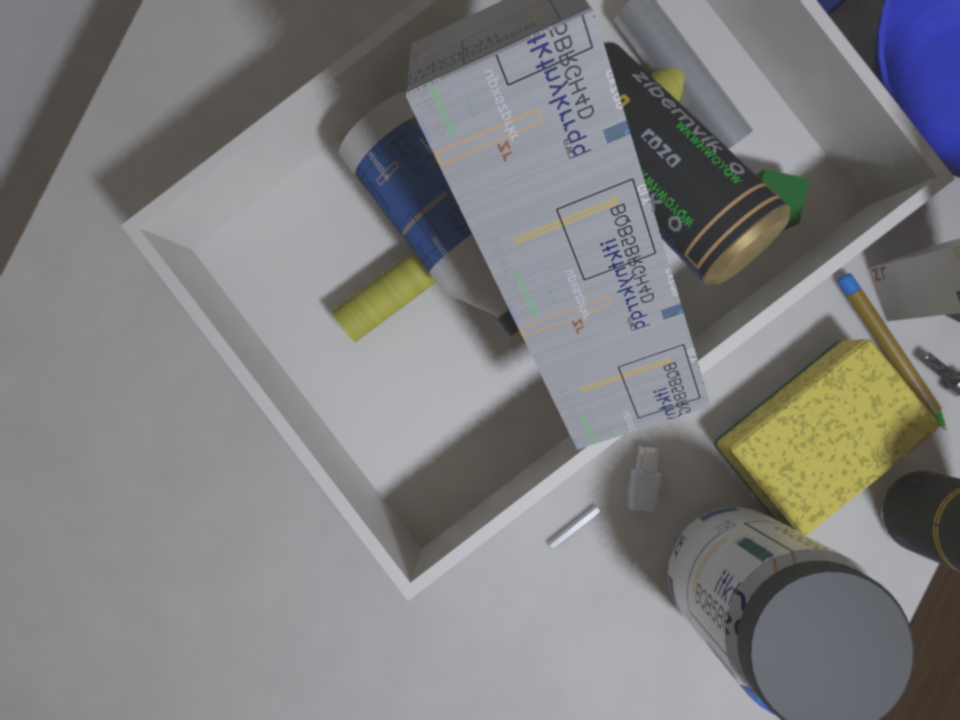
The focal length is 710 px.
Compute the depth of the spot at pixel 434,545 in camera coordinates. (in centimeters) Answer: 44 cm.
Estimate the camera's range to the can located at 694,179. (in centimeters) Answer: 34 cm.
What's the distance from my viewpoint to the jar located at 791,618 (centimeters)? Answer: 33 cm.
